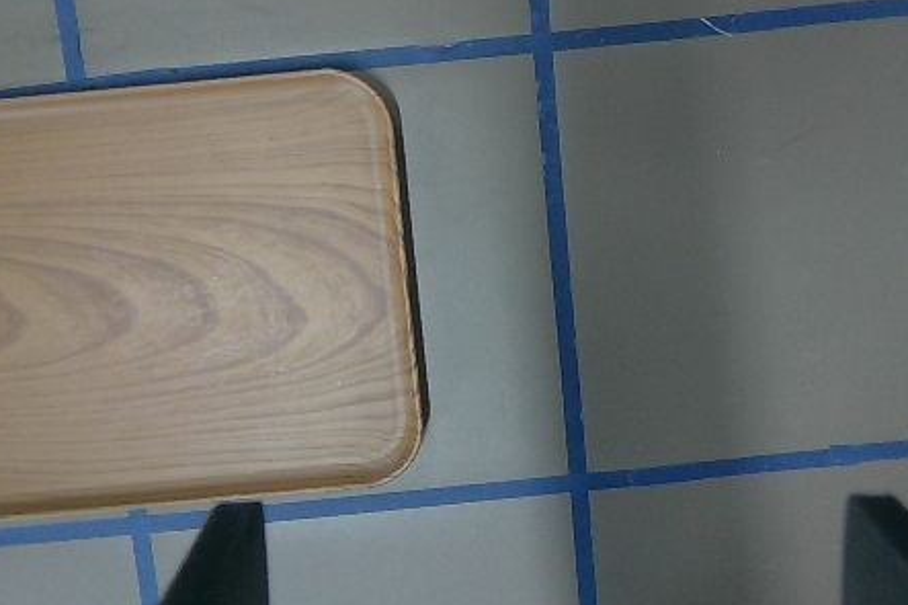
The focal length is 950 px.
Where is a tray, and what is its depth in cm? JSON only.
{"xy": [111, 296], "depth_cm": 50.8}
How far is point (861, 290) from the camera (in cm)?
51.3
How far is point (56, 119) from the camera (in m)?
0.50
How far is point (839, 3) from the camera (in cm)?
49.5
